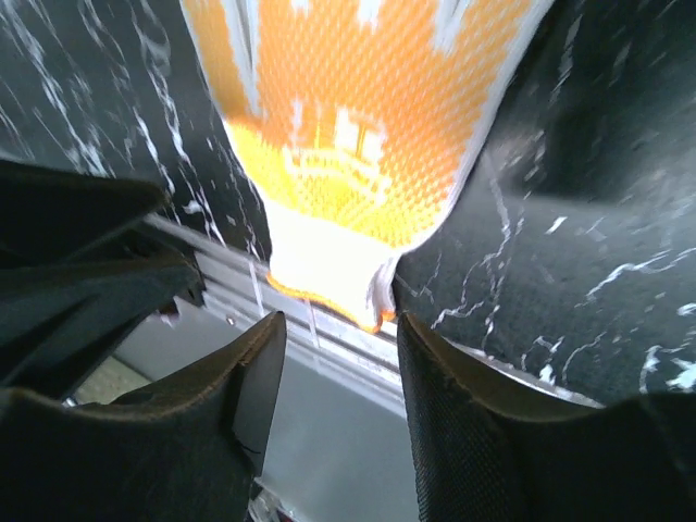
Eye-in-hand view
1. What's the distance from my viewpoint to the spot at pixel column 474, row 369?
1) 18.4 cm
2) 13.1 cm
3) 9.3 cm
4) 25.9 cm
3
2. Would the spot at pixel column 289, row 119 be farther from the viewpoint than the spot at pixel column 128, row 150?
1) Yes
2) No
2
3. Give the depth of the spot at pixel column 255, row 331 relative to the camera.
1) 21.9 cm
2) 12.4 cm
2
4. How far is the spot at pixel column 255, row 331 away from the spot at pixel column 600, row 214?
1) 7.3 cm
2) 4.2 cm
3) 12.7 cm
4) 2.4 cm
3
5. From where this photo was taken, how far away is the spot at pixel column 199, row 289?
1) 7.8 cm
2) 81.1 cm
3) 37.2 cm
4) 17.1 cm
3
6. Which one is closer to the lens, the spot at pixel column 527, row 459 or the spot at pixel column 600, row 214, in this image?
1) the spot at pixel column 600, row 214
2) the spot at pixel column 527, row 459
2
